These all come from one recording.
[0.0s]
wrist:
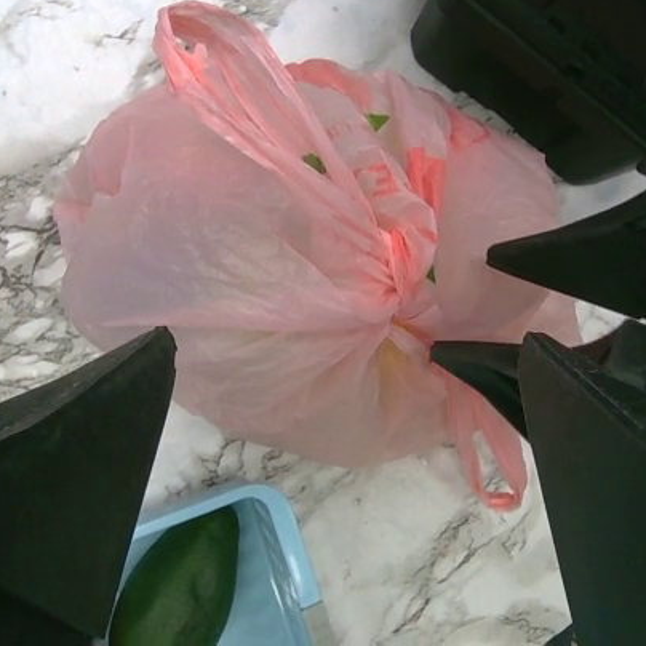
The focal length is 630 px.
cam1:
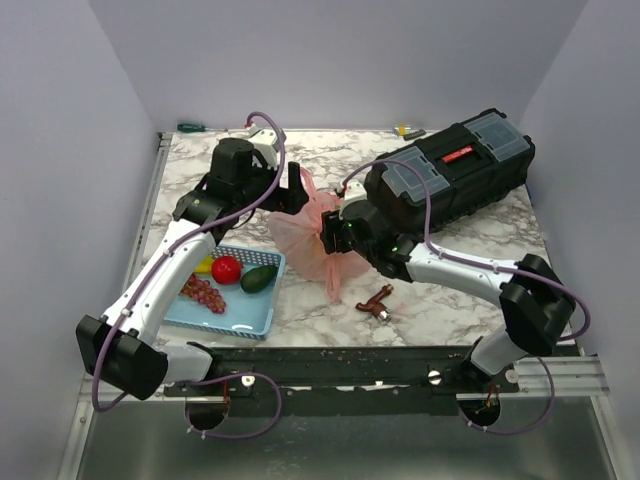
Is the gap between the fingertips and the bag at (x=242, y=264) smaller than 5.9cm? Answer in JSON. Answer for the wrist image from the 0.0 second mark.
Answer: {"estimate": false}
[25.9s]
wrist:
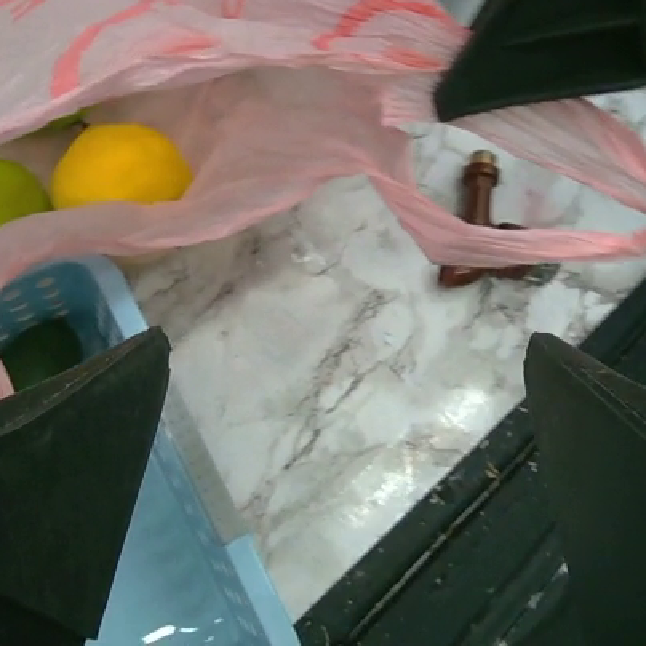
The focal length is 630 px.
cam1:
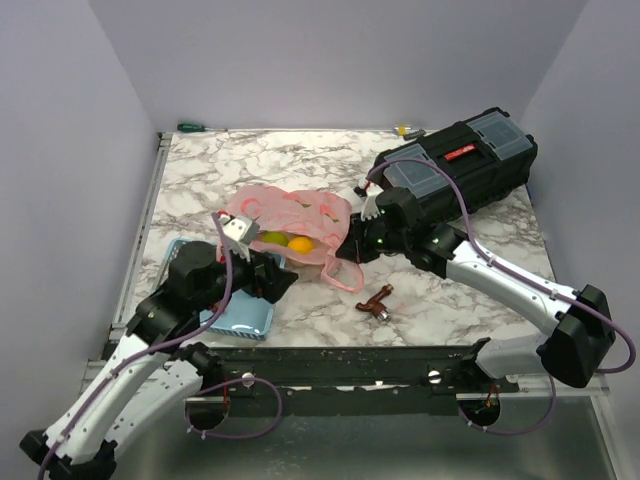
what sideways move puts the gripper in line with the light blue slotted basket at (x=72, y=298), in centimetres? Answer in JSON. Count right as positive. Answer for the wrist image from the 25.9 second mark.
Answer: {"right_cm": -13.9}
